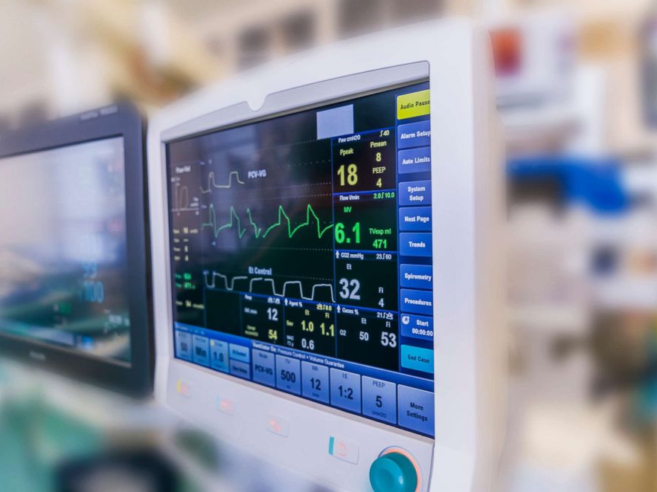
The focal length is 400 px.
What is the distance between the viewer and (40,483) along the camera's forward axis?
48 centimetres

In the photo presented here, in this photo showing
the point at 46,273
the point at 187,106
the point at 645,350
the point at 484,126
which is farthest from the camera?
the point at 645,350

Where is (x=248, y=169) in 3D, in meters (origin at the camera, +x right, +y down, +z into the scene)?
(-0.08, -0.08, 0.40)

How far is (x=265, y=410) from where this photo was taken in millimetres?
385

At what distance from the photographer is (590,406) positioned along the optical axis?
71cm

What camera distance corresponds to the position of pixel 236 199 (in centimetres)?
42

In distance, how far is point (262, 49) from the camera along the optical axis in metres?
0.88

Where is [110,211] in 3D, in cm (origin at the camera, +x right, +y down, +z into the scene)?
(-28, -4, 50)

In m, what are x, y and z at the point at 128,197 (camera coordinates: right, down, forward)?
(-0.25, -0.06, 0.48)

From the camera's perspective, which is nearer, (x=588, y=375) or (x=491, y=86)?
(x=491, y=86)

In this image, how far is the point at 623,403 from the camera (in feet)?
2.27

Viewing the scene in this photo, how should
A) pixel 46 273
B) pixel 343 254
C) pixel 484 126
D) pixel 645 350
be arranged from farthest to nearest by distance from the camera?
pixel 645 350 > pixel 46 273 > pixel 343 254 > pixel 484 126

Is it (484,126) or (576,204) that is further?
(576,204)

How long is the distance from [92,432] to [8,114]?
0.68 metres

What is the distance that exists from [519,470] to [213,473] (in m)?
0.40

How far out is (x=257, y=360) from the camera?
15.9 inches

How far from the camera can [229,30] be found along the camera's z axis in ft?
2.84

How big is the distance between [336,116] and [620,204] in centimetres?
62

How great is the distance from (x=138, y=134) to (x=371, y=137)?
1.00 feet

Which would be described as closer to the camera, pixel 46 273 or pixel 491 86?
pixel 491 86

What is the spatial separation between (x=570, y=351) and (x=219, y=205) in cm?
70

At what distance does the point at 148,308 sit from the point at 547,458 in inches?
22.9

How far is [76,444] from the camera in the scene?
57cm
